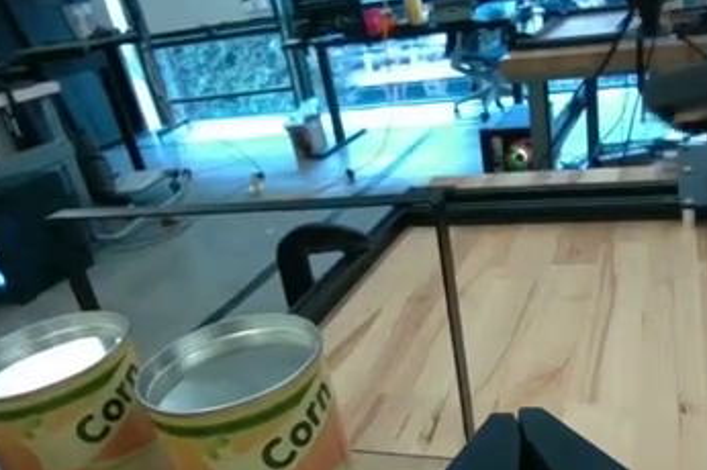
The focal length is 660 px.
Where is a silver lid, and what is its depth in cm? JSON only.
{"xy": [238, 358], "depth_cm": 25.3}
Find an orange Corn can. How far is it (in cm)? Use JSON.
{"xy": [43, 387], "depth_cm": 24.6}
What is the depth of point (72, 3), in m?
3.834
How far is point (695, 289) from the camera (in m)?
0.549
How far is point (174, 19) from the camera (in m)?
4.430
